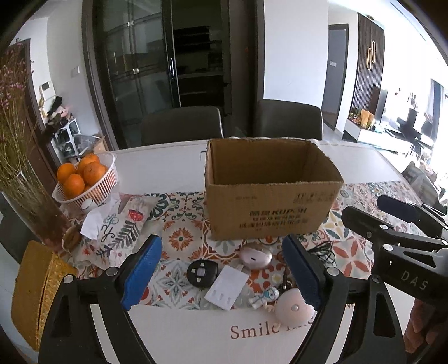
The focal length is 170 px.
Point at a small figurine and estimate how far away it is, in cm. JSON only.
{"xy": [271, 293], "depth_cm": 23.7}
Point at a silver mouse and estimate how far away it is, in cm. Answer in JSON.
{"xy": [255, 256], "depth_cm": 28.7}
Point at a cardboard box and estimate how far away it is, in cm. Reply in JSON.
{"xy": [274, 187], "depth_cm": 23.7}
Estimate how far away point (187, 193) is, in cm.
45.1
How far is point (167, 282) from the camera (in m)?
0.280
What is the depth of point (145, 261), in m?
0.089
